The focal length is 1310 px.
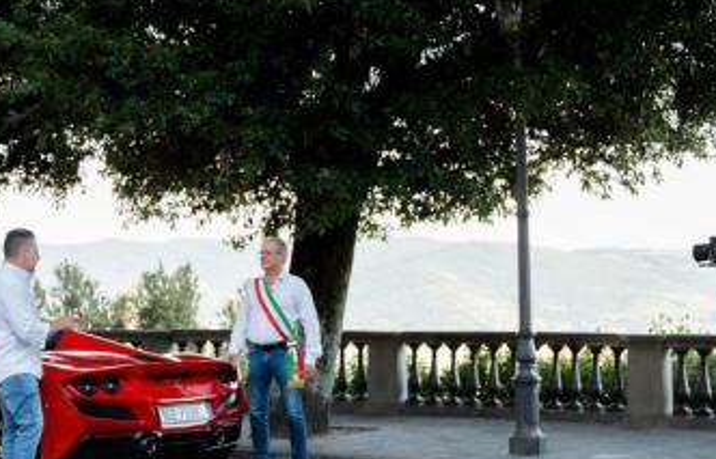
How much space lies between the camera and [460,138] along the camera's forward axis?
1314 cm

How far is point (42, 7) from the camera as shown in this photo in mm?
14722

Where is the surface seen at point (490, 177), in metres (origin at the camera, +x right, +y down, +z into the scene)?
(1.43, -0.56, 14.05)

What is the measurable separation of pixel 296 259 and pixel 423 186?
7.39 ft

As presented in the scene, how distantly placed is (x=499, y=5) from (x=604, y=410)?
530 centimetres

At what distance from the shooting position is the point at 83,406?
32.4 ft

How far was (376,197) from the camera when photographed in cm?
1403

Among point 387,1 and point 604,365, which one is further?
point 604,365

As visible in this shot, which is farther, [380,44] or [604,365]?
[604,365]

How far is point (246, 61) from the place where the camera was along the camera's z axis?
12.8m

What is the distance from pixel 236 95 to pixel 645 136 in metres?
6.46

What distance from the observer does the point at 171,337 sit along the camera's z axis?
62.9ft

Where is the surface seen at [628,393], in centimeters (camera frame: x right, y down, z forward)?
(312, 189, 1502)

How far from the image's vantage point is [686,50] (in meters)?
16.1

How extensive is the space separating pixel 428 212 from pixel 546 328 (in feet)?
11.2

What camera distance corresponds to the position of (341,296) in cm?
1498

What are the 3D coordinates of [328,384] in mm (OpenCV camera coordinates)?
(-319, 1720, 14598)

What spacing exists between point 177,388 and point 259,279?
1259 mm

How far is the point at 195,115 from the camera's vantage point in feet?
40.6

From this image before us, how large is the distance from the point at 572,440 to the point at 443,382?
335 centimetres

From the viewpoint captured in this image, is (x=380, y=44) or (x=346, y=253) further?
(x=346, y=253)
